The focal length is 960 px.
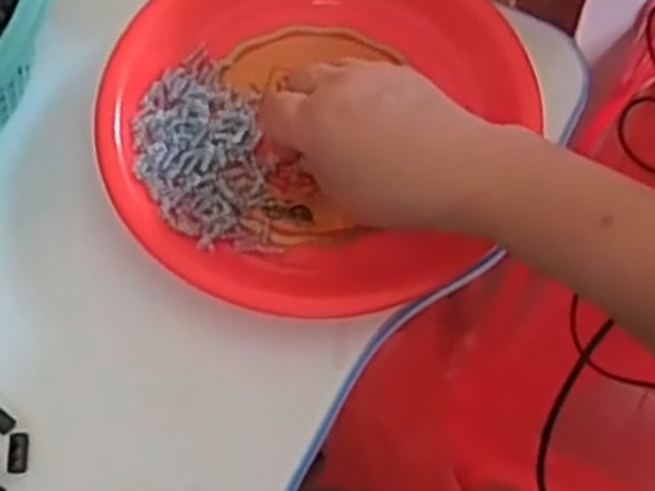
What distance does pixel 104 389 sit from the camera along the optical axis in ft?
1.556

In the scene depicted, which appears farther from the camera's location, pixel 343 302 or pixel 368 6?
pixel 368 6

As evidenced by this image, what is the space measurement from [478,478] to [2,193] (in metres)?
0.726

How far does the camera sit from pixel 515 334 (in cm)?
104.6

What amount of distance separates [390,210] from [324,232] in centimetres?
7.1

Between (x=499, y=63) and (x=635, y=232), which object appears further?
(x=499, y=63)

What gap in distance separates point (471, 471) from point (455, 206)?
0.721 m

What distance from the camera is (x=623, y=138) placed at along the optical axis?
2.498 ft

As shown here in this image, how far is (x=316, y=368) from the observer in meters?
0.477

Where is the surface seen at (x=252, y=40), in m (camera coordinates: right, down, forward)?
(-0.044, -0.121, 0.567)

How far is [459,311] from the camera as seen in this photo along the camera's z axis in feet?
3.362

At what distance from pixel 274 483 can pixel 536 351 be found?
637 mm

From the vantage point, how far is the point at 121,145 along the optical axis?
0.513 m

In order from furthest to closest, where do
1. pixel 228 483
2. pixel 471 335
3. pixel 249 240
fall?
pixel 471 335, pixel 249 240, pixel 228 483

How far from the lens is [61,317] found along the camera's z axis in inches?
19.29

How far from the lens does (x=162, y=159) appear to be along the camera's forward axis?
514mm

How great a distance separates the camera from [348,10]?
55.6cm

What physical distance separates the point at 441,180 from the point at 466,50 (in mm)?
136

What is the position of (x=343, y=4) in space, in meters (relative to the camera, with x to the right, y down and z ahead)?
(0.009, -0.140, 0.556)

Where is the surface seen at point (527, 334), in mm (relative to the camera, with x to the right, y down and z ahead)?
(217, 96, 1039)

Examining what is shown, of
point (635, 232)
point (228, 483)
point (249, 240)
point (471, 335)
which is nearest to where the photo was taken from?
point (635, 232)

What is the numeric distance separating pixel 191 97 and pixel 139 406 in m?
0.174

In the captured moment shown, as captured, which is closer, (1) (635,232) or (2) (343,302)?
(1) (635,232)
